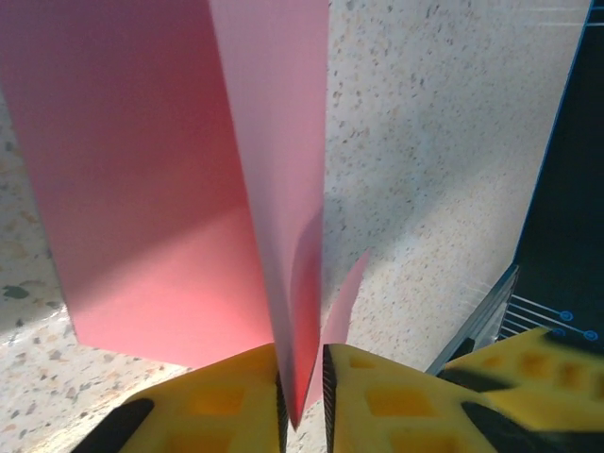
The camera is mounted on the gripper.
Operator: Going by depth from the camera, is the surface at 576,32 the nearer one relative to the paper seen at 275,189?
Robot: no
Operator: Going by depth from the camera, is the surface at 434,403 the nearer one relative to the surface at 92,302?
Robot: yes
Operator: Going by depth from the camera, is the surface at 2,229 the nearer one relative to the surface at 92,341?
Robot: yes
Operator: Going by depth from the camera, is the surface at 341,347 the nearer one relative to the surface at 260,343?
Robot: yes
Operator: What distance separates the surface at 92,341 from the paper seen at 275,189? In centimeters, please. Just the number.
Robot: 7
Operator: Give the 3D distance separating the surface at 2,229 and the surface at 576,32. In centimeters, please. Just the number.
Robot: 55
Operator: What is the distance between the surface at 434,403 and the surface at 92,302, measured point to point? In centimeters, please. Just the number.
Robot: 9
Operator: What's the 3D distance the surface at 260,343 to the surface at 341,347? In centimeters, please. Just the number.
Robot: 7
